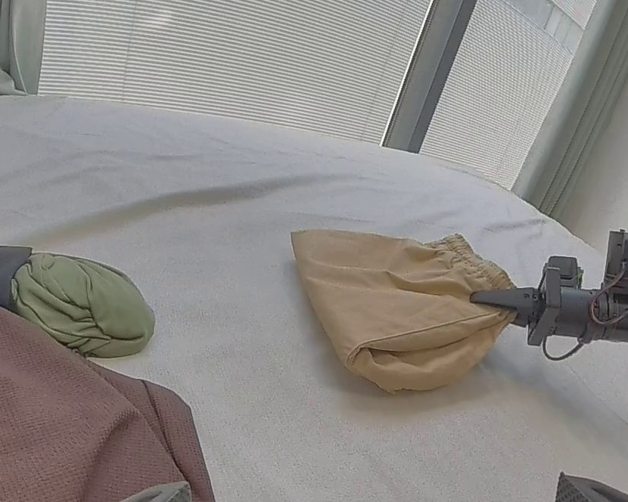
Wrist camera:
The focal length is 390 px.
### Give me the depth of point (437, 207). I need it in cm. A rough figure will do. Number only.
92

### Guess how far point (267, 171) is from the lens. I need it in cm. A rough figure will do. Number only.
79

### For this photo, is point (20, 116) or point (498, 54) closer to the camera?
point (20, 116)

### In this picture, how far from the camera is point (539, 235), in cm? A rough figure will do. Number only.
101

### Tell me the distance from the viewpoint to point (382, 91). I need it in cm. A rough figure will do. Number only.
148

